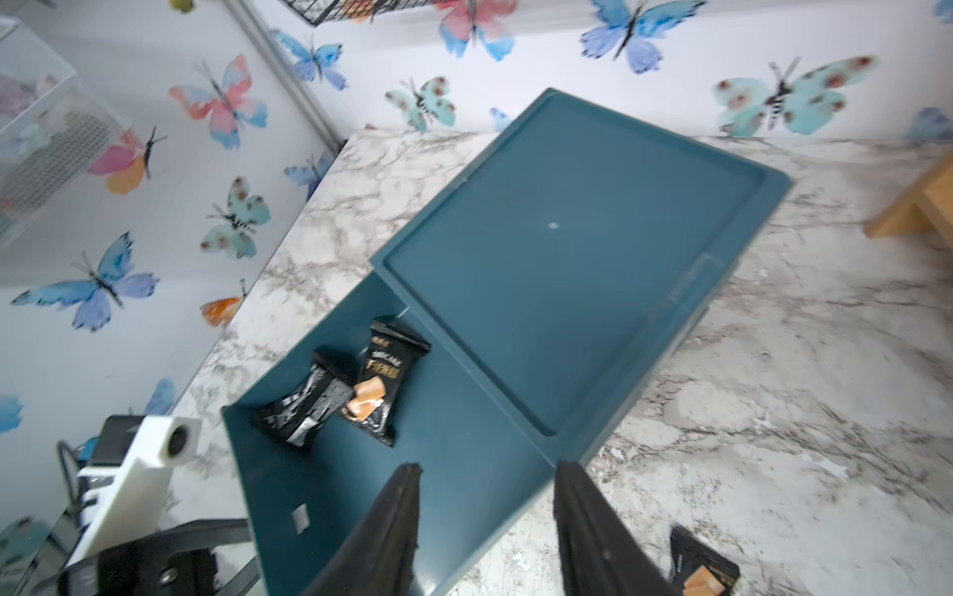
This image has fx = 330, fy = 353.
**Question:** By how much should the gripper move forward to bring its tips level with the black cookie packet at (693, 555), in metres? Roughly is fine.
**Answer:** 0.10

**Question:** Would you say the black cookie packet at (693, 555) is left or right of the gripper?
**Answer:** right

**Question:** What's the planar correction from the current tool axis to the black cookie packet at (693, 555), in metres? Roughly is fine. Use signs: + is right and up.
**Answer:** [0.18, -0.23]

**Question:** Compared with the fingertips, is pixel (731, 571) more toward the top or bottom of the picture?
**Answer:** bottom

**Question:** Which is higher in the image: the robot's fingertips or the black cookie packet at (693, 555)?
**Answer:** the robot's fingertips

